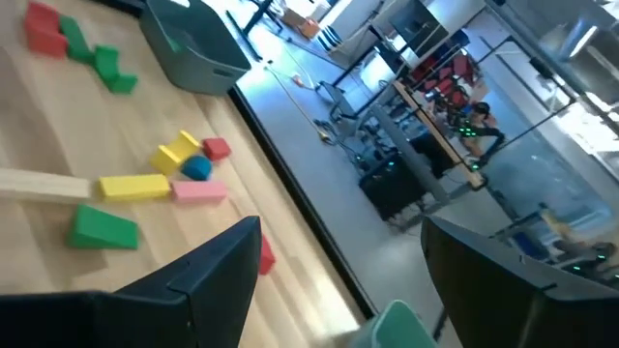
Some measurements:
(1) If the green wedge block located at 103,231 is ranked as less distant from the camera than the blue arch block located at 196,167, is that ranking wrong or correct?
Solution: correct
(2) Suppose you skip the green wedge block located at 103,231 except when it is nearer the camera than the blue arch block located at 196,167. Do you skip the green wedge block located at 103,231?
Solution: no
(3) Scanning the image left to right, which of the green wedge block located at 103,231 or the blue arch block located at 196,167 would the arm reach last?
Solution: the blue arch block
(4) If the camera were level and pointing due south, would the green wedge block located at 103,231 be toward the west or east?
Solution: east
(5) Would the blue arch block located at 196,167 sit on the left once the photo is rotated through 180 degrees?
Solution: no
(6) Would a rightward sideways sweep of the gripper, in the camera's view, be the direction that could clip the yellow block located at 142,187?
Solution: no
